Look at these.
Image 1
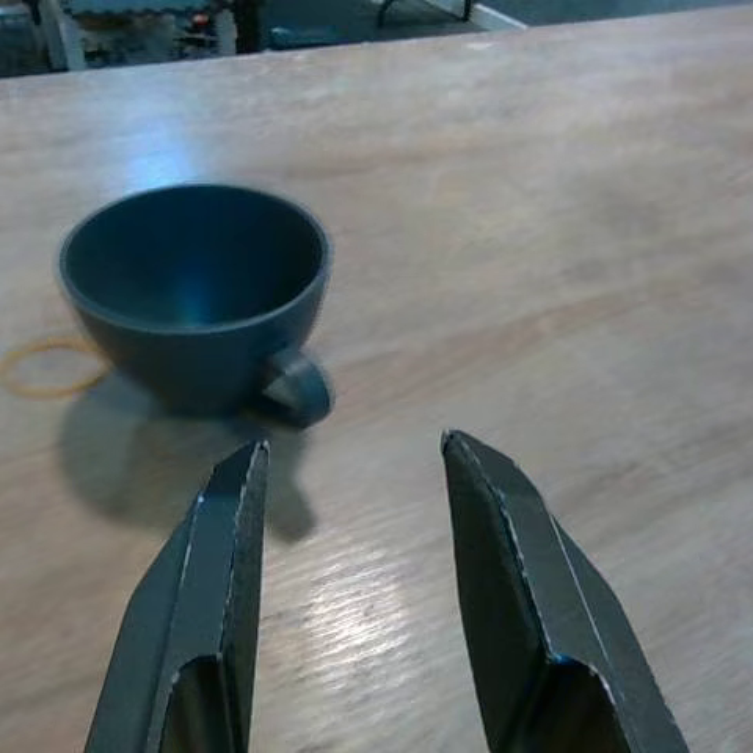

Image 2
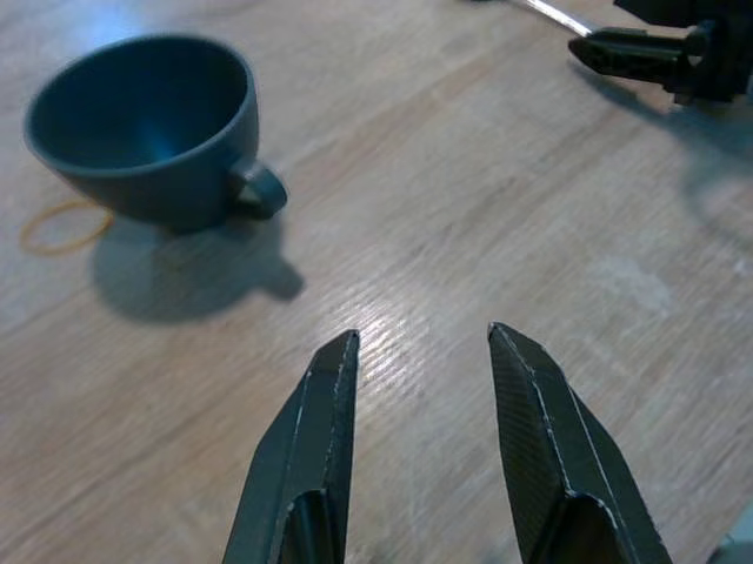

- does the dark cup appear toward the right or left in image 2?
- left
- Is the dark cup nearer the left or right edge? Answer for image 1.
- left
